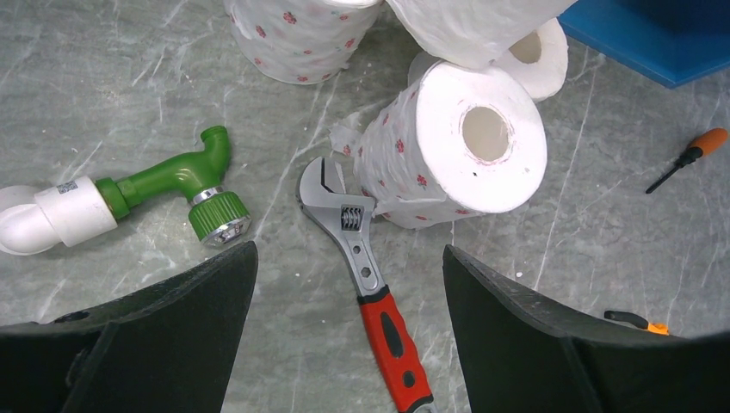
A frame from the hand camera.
1. If the red-handled wrench at (341, 211) were exchanged with the green pipe fitting at (188, 174), would the red-handled wrench at (341, 211) have to travel rightward in the camera's view?
No.
2. Suppose the green pipe fitting at (188, 174) is dragged straight away from the red-handled wrench at (341, 211). Which way does it move in the camera's view, right or left?
Left.
